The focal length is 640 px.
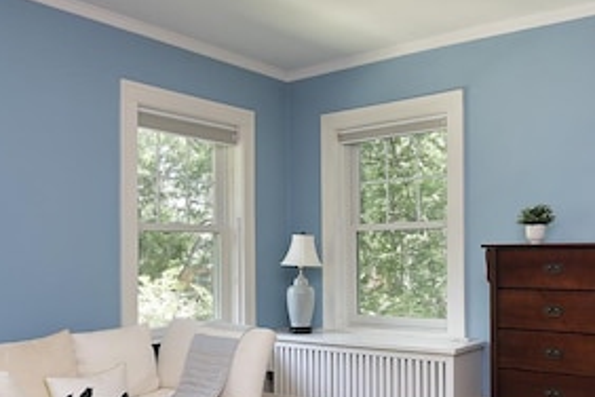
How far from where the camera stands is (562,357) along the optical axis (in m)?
3.23

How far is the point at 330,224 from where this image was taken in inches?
188

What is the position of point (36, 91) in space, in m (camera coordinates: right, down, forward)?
(-1.36, -0.54, 3.53)

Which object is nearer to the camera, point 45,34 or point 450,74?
point 45,34

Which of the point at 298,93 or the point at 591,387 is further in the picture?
the point at 298,93

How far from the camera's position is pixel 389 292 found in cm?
460

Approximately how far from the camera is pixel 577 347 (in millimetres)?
3191

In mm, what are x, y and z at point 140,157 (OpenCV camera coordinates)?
(-973, -242, 4133)

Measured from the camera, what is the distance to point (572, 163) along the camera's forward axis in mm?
3737

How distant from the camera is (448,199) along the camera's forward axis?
419cm

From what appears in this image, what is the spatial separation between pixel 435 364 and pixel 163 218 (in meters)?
1.96

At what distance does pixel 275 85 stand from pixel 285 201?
889mm

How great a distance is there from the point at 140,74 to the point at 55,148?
767 millimetres

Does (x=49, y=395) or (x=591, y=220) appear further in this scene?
(x=591, y=220)

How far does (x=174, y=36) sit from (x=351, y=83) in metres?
1.29

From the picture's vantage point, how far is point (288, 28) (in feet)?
13.6

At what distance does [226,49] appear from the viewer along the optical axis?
180 inches

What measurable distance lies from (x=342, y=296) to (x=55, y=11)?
8.56 ft

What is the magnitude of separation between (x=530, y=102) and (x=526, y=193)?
1.80 feet

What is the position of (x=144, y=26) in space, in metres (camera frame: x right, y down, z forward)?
(-0.91, -1.02, 4.08)

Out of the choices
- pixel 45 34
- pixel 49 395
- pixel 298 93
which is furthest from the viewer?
pixel 298 93

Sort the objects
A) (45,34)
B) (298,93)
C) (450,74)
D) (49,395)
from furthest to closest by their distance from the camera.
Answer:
(298,93), (450,74), (45,34), (49,395)

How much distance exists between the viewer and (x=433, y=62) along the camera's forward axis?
435 cm
